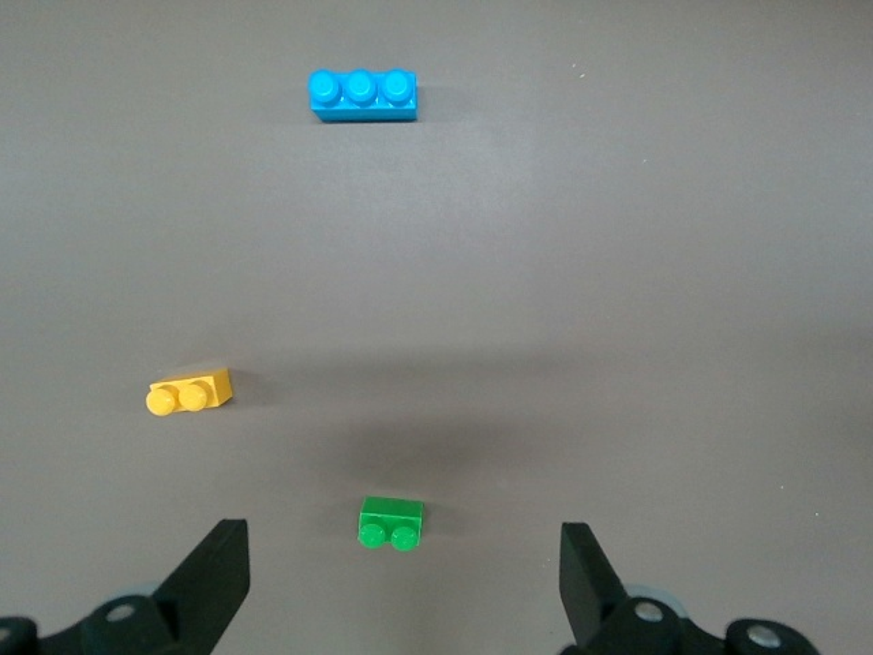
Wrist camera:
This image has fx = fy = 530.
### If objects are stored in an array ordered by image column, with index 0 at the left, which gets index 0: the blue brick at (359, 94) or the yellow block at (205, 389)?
the yellow block

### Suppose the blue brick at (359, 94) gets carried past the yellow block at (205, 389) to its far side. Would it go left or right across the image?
left

